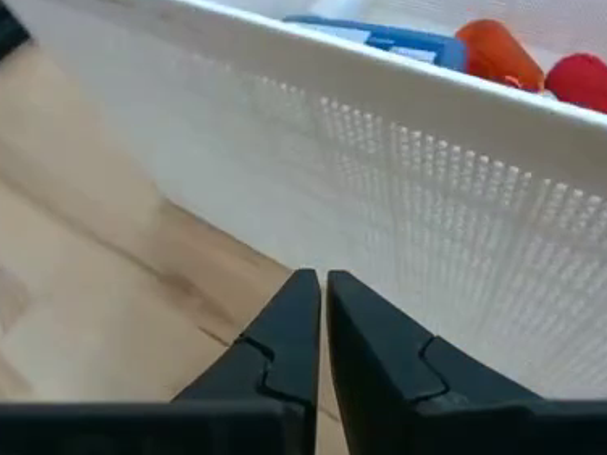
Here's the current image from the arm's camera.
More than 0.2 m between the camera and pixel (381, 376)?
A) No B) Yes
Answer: A
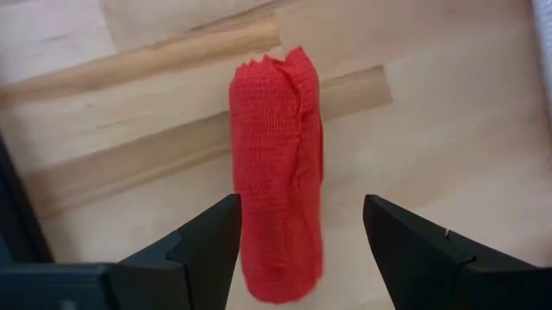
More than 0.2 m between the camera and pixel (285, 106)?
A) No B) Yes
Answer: A
